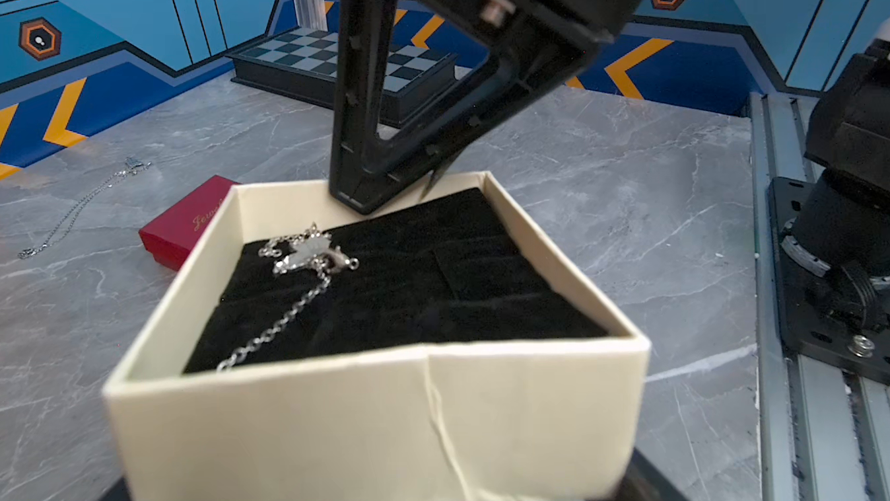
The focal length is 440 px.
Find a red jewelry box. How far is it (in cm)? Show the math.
Location: (171, 234)
Edges: (154, 257), (204, 182)
Apparent size = √((204 - 154)² + (257 - 182)²) = 90 px
True size ≈ 7.4 cm
Depth = focal length × true size / apparent size = 440 × 7.4 / 90 = 36.2 cm
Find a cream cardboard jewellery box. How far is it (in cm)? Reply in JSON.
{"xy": [426, 430], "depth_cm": 6.4}
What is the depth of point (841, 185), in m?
0.298
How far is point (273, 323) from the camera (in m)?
0.095
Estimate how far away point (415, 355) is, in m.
0.062
